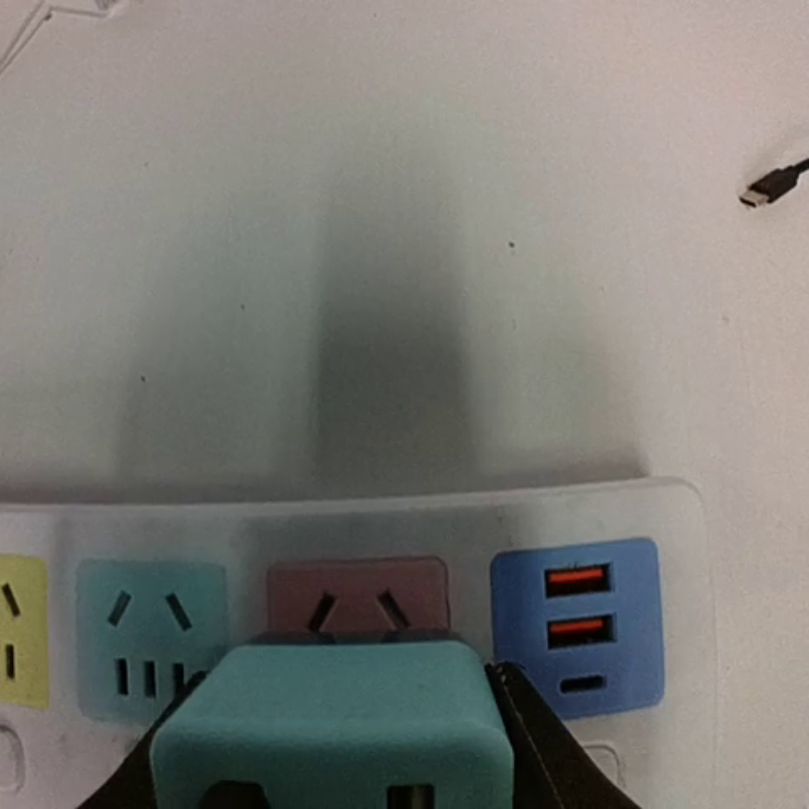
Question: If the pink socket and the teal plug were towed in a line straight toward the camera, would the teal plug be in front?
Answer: Yes.

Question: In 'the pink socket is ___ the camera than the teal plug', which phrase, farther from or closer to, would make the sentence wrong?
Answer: Closer to.

